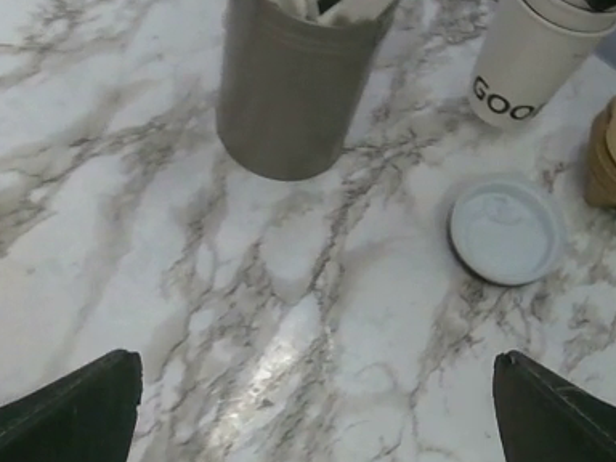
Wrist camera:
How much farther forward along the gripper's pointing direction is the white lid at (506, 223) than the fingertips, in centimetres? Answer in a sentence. The axial distance from the jaws to the white lid at (506, 223) is 28.3cm.
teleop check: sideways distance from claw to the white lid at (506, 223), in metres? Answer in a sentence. The horizontal offset in the image from the tool tip to the white lid at (506, 223) is 0.139m to the right.
